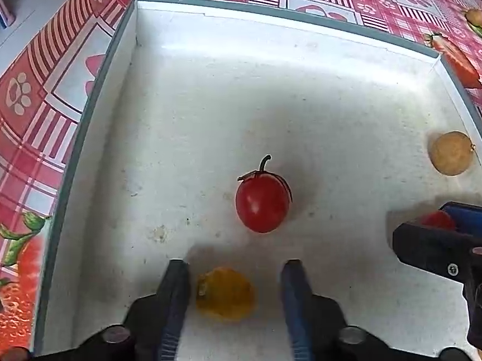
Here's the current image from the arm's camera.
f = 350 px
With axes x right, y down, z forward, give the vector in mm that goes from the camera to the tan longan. (121, -16, 168)
